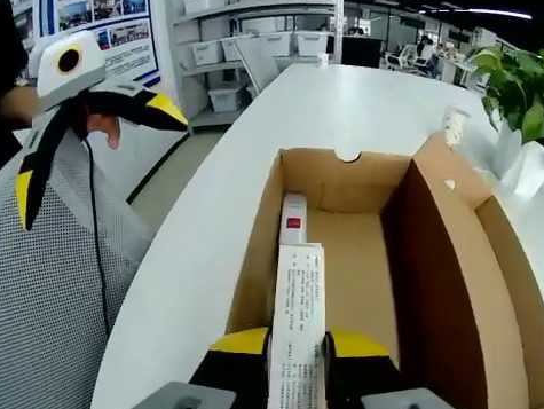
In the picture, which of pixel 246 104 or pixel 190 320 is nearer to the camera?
pixel 190 320

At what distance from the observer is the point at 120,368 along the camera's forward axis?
169 mm

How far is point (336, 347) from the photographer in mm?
86

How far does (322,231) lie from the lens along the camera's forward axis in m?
0.282

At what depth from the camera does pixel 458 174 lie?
23.7 cm

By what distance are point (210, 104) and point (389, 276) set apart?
2762 millimetres

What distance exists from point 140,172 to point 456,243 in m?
2.014

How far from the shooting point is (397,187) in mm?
264

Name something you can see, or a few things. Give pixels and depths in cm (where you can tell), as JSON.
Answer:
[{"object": "mesh chair", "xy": [25, 312]}, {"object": "tube", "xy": [298, 306], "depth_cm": 11.5}, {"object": "box floor", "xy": [352, 266], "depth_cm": 24.3}]

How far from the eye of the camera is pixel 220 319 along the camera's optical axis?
0.699ft

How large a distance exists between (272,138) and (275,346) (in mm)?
432

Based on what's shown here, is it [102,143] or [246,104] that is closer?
[102,143]

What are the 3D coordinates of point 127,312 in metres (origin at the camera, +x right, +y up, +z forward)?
(-0.168, -0.117, 0.219)

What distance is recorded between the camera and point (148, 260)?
0.273 meters

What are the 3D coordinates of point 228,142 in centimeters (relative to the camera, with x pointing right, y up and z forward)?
(-9.2, 12.8, 48.6)

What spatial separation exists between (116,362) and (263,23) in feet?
13.655

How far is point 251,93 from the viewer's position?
242.1 cm

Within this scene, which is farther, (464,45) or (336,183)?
(464,45)
